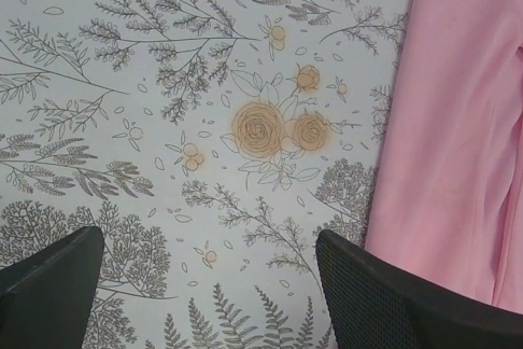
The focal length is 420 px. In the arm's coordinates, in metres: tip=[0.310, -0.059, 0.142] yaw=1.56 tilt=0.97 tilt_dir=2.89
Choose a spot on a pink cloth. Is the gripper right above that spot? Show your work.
Pink cloth: at (468, 208)
Where the gripper would land: (141, 226)
Offset right in the picture ≈ 0.273 m
Offset up in the picture ≈ 0.013 m
Picture right, in the arm's axes = (cos(yaw), sin(yaw)) = (cos(1.56), sin(1.56)) = (0.011, 1.000)
Picture up, in the arm's axes = (-sin(yaw), cos(yaw)) = (-1.000, 0.011)
Move = offset right × picture right + offset up × picture up = 0.273 × (0.011, 1.000) + 0.013 × (-1.000, 0.011) = (-0.010, 0.273) m
Target = tip + move = (0.310, -0.059) + (-0.010, 0.273) = (0.300, 0.214) m
Length of the move = √((-0.010)² + 0.273²) = 0.273 m
Lined up (within 0.02 m)? 0.273 ≥ 0.02, so no
